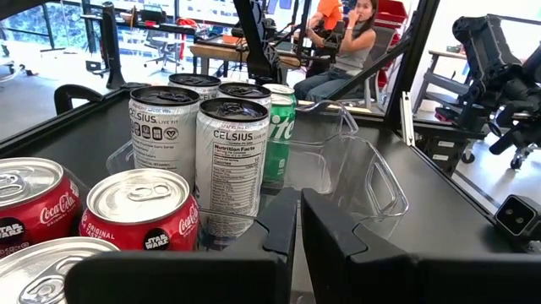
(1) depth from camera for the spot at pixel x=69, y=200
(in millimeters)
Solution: Maybe 175 millimeters.
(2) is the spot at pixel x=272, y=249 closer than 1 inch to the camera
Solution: no
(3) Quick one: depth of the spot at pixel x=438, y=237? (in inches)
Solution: About 15.5 inches from the camera.
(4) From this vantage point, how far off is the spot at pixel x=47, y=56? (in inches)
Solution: Roughly 144.0 inches.
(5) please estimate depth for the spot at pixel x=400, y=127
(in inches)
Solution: Close to 31.4 inches.
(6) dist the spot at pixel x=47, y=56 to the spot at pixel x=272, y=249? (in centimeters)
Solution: About 490.3 centimeters.
